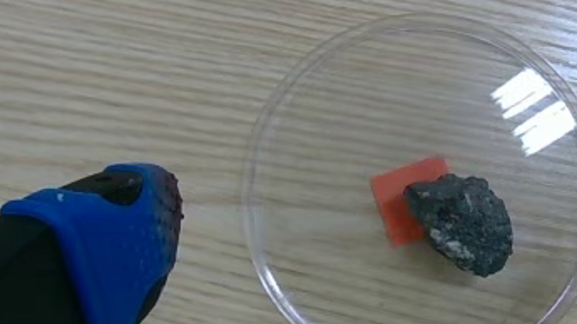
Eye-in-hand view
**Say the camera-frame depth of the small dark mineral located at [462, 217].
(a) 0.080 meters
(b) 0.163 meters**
b

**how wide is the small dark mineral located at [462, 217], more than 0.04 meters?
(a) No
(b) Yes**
a

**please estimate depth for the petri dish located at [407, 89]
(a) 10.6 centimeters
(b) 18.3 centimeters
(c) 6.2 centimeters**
b

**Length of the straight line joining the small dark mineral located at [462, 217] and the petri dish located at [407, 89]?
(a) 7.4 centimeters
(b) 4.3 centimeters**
b

